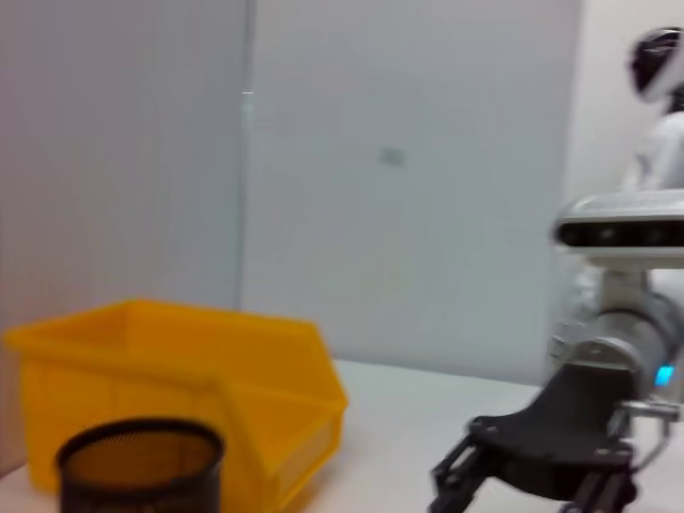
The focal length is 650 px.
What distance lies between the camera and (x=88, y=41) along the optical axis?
56.1 cm

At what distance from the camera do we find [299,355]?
53.0 centimetres

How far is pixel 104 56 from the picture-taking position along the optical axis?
1.912 feet

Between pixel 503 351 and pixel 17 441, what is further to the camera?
pixel 503 351

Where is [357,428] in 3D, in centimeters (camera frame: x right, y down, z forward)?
(2.2, 16.4, 63.3)

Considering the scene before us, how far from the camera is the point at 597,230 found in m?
0.40

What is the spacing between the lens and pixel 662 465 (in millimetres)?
576

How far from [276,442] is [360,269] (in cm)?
34.0

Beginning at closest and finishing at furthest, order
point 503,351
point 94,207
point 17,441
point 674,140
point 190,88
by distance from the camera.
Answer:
point 17,441
point 94,207
point 190,88
point 503,351
point 674,140

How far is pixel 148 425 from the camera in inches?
14.60

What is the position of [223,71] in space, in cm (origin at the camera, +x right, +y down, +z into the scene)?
(-13.3, -22.7, 78.6)

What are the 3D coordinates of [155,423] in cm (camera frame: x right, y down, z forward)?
(-10.2, 9.3, 37.2)

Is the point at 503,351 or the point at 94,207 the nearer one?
the point at 94,207

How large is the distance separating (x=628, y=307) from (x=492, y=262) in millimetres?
357

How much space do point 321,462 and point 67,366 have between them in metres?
0.19

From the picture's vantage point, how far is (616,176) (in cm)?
220.8

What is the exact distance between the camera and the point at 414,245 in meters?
0.82

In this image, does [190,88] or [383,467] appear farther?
[190,88]

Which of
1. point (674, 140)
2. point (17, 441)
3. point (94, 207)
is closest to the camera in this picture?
point (17, 441)

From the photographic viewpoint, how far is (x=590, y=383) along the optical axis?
39.5 centimetres

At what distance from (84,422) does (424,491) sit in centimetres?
26.1

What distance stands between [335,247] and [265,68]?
9.63 inches

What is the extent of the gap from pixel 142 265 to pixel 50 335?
17.6cm
